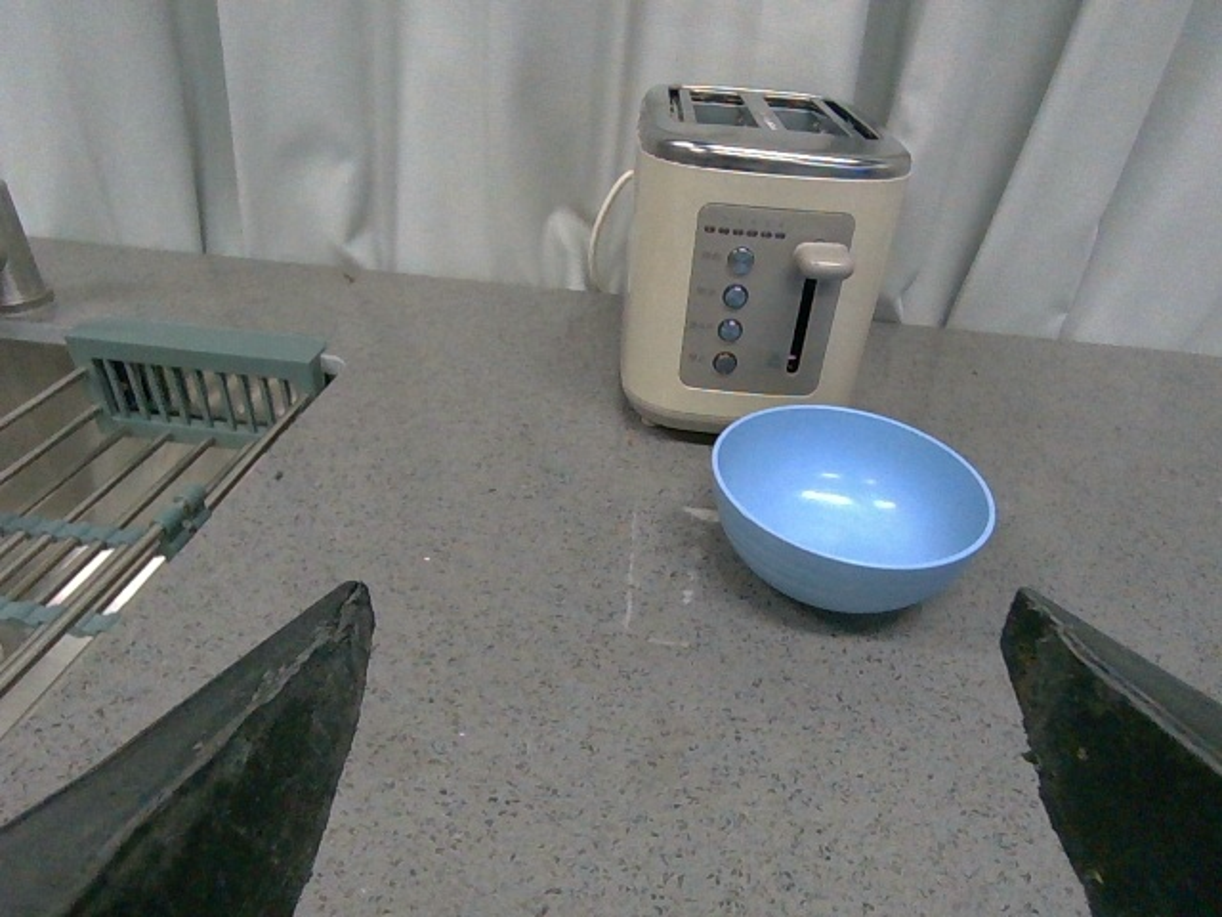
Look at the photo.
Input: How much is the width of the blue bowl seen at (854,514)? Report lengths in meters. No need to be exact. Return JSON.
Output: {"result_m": 0.13}
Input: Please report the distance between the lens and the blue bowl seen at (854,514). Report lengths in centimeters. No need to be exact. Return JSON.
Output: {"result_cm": 43}
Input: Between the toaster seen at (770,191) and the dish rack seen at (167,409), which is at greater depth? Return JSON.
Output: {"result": "dish rack"}
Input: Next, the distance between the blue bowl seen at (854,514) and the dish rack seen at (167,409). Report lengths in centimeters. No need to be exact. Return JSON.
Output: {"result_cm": 54}
